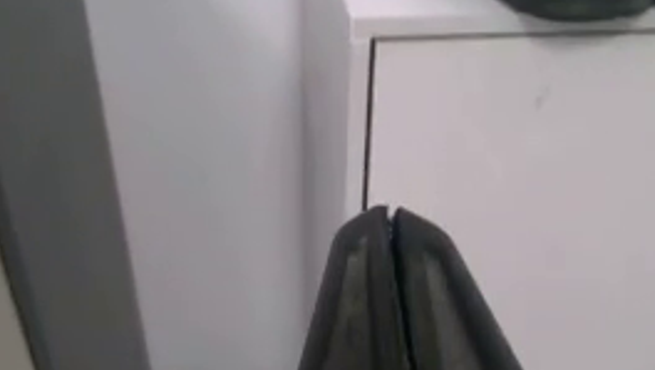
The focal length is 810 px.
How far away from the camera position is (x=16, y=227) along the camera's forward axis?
432mm

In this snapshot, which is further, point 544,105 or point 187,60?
point 187,60

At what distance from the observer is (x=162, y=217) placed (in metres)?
0.83

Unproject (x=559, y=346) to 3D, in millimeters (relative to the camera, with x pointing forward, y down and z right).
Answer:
(528, 107, 153)

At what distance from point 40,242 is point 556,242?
30.6 cm

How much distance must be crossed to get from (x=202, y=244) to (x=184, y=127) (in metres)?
0.14

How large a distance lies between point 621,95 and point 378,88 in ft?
0.42

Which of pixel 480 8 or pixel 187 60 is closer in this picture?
pixel 480 8

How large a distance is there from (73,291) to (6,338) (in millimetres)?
80

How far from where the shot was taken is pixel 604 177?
45.7cm

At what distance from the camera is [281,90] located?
2.470 ft

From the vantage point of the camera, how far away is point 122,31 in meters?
0.71

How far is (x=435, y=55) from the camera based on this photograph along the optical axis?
403mm

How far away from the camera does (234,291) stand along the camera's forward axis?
89.1 cm

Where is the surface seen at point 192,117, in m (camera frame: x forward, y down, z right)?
(0.765, -0.061, -0.126)

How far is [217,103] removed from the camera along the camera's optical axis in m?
0.76
